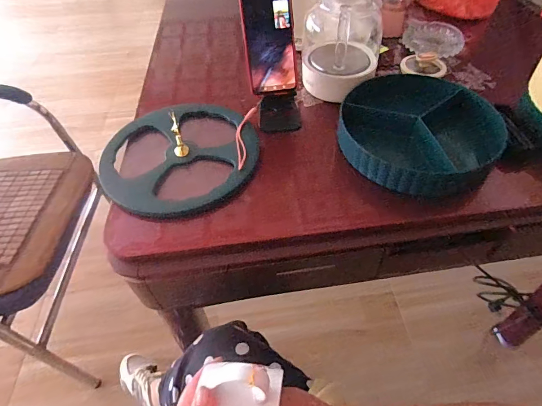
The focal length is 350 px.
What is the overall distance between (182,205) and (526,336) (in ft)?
3.449

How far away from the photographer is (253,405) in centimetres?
34.4

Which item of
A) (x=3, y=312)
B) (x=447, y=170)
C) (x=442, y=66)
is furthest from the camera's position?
(x=3, y=312)

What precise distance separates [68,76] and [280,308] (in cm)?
185.6

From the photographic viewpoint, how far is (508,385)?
1049 millimetres

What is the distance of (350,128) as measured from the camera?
512 millimetres

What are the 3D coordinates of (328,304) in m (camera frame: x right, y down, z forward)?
(0.197, 0.340, 1.243)

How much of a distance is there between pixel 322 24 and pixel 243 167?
0.893ft

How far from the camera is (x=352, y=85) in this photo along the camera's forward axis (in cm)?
61.0

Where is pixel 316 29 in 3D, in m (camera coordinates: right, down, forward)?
(0.076, -0.292, 0.557)

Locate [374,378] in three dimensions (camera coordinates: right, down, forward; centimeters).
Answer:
(33.0, 54.8, 116.8)

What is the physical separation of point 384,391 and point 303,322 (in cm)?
31.6

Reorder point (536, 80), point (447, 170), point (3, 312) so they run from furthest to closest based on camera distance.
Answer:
1. point (3, 312)
2. point (536, 80)
3. point (447, 170)

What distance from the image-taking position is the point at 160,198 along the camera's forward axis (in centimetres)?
51.2

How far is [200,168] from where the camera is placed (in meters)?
0.537

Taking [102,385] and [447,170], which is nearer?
[447,170]

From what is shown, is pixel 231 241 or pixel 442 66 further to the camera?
pixel 442 66

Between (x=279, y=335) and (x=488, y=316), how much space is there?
658 mm

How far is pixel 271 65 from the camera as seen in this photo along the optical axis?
53.0 centimetres

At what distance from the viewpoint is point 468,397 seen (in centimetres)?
107.5

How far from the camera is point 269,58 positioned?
525 mm

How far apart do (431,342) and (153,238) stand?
0.980 meters

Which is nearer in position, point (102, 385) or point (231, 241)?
point (231, 241)
